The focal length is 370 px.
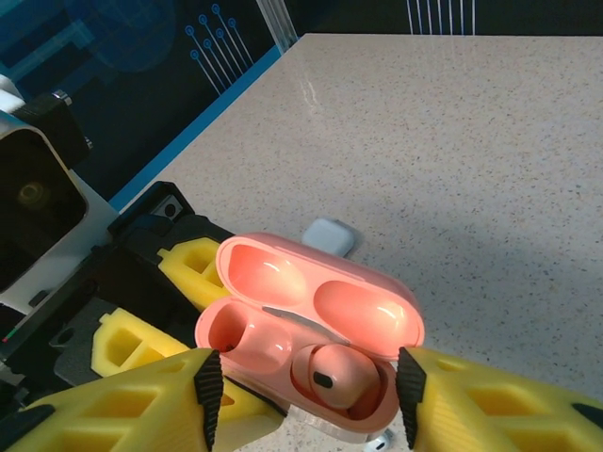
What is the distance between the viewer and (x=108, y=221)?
0.505 ft

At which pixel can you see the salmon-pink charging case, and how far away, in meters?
(284, 325), 0.105 meters

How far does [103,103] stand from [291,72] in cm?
35.2

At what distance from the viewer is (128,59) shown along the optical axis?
2.145 ft

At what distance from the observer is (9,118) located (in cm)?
9.8

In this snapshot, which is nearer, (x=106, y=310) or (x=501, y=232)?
(x=106, y=310)

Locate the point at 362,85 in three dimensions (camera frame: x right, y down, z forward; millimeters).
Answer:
(98, -239, 608)

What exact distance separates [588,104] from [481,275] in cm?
25.3

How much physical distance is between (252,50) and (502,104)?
567 mm

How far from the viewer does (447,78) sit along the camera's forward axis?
1.767ft

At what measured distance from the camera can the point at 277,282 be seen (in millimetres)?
105

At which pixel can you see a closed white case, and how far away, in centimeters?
(330,236), 41.7 centimeters

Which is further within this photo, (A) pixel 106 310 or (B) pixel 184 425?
(A) pixel 106 310

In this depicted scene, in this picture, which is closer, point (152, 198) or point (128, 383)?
point (128, 383)

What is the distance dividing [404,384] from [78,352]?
9.9 cm

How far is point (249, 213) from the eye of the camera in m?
0.522

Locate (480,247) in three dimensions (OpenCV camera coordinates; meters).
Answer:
(0.176, 0.017, 0.363)

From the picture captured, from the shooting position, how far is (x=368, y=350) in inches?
3.77

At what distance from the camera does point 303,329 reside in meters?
0.103
